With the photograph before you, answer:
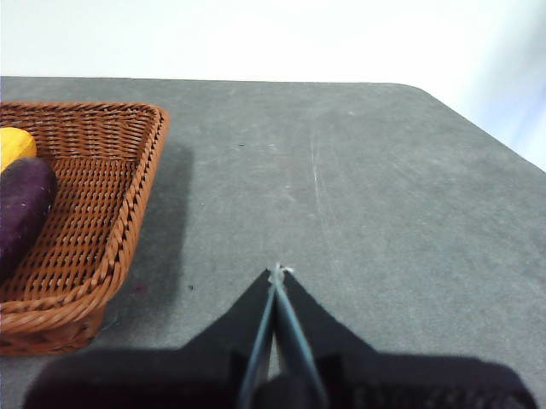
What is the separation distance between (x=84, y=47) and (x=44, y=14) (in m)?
0.072

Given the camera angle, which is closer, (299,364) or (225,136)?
(299,364)

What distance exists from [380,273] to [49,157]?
347 millimetres

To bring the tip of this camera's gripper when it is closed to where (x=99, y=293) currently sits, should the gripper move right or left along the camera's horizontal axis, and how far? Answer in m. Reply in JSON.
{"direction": "left", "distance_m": 0.091}

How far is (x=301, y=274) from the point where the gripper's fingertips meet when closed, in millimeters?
177

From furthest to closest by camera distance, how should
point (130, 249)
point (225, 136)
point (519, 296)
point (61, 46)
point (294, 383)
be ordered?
point (61, 46) → point (225, 136) → point (519, 296) → point (130, 249) → point (294, 383)

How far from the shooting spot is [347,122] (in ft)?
1.943

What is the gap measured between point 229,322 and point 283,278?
3.1 cm

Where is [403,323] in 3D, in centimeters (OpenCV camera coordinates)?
(8.8, 8.5, 27.4)

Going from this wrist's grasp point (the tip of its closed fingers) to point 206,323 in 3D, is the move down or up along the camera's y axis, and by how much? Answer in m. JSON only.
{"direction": "down", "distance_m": 0.056}

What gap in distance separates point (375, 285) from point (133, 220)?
0.186 metres

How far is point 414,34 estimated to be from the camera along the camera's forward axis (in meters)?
0.709

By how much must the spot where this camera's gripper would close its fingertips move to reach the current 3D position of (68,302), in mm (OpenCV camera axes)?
(-103, 23, 56)

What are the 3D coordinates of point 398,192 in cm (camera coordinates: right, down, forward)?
(13.1, -1.1, 42.4)

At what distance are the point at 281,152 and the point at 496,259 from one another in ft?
0.866

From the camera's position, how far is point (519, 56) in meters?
0.768

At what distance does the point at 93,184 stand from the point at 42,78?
41.8 centimetres

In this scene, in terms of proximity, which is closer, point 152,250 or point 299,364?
point 299,364

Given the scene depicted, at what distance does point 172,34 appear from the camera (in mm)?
655

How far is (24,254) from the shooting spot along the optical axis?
26.4 cm

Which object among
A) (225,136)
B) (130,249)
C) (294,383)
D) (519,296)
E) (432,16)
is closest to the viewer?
(294,383)

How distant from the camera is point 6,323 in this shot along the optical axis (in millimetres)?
180

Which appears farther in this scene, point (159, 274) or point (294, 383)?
point (159, 274)

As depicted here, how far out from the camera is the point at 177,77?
2.302ft

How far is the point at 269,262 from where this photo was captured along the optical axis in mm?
317

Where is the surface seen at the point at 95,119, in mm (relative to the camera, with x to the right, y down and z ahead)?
(-188, -86, 396)

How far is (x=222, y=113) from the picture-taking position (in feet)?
1.925
